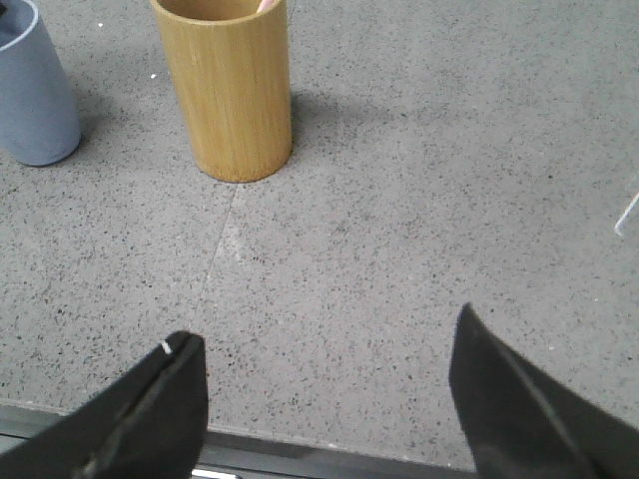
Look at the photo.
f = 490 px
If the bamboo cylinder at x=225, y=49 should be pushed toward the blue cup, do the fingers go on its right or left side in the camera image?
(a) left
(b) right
(b)
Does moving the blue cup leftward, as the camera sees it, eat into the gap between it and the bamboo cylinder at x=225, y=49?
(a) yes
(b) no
(b)
